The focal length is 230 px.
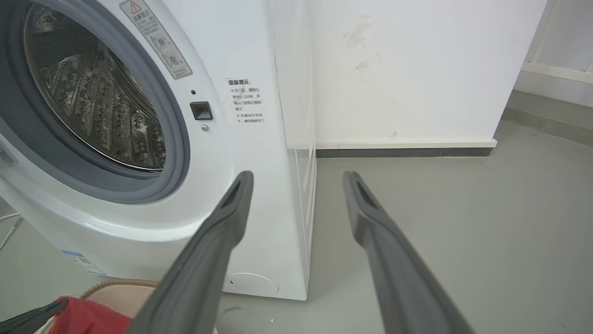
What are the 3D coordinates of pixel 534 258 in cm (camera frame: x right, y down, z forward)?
(60.9, 24.0, 54.9)

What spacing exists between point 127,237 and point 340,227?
0.536m

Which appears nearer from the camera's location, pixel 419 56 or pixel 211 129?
pixel 211 129

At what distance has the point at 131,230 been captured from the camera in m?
0.443

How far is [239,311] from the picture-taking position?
0.534 meters

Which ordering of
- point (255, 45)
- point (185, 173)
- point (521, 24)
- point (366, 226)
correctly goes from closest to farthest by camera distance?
1. point (366, 226)
2. point (255, 45)
3. point (185, 173)
4. point (521, 24)

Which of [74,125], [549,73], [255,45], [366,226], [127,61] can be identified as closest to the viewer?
[366,226]

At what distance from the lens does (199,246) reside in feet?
0.237

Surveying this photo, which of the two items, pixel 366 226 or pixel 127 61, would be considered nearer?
pixel 366 226

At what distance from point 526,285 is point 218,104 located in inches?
29.79

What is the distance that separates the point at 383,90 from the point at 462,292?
2.042ft

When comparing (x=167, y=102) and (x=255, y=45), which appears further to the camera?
(x=167, y=102)

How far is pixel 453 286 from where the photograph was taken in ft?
1.716

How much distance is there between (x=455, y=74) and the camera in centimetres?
72.6

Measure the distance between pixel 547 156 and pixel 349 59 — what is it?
871 millimetres

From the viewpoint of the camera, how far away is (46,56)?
40.0 cm

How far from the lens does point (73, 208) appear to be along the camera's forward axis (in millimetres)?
437

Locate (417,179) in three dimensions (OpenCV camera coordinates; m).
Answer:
(0.444, 0.056, 0.825)

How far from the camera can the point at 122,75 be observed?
26.27 inches

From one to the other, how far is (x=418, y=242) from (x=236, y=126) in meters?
0.609

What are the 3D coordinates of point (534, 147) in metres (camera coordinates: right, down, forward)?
(0.982, -0.068, 0.894)

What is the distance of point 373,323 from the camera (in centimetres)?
48.4

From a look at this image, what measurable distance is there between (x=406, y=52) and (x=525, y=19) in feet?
1.075
